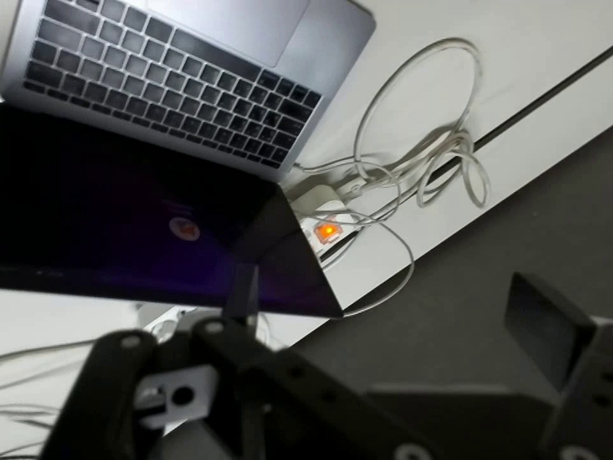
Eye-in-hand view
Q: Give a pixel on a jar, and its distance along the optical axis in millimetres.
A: Not found.
Q: checking depth order, the laptop at (143, 210) or the spot at pixel (443, 239) nearer the camera?
A: laptop at (143, 210)
Q: Is it the spot at pixel (360, 352) or the spot at pixel (119, 408) that's closer to the camera?
A: spot at pixel (119, 408)
Q: Estimate depth: the spot at pixel (463, 48). Give it in millimetres. No need to be exact. Leave out the unit.
A: 562
